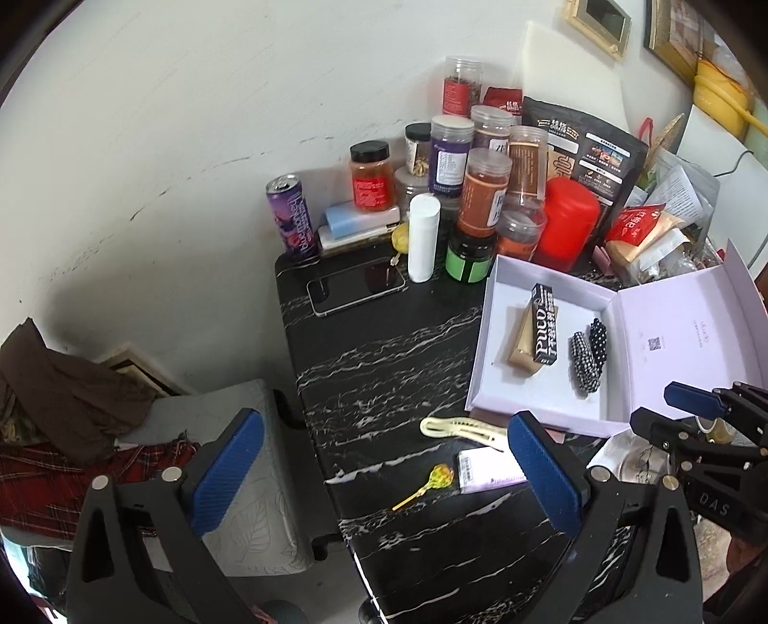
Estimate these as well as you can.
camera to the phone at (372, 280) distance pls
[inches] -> From the viewpoint of this photo, the phone at (372, 280) is 17.9 in away.
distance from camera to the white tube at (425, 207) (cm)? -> The white tube at (425, 207) lies at roughly 35.8 cm from the camera.
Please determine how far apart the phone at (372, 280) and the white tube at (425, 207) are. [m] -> The actual distance between the phone at (372, 280) and the white tube at (425, 207) is close to 0.146 m.
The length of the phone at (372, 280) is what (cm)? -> The object referred to as the phone at (372, 280) is roughly 14.5 cm long.
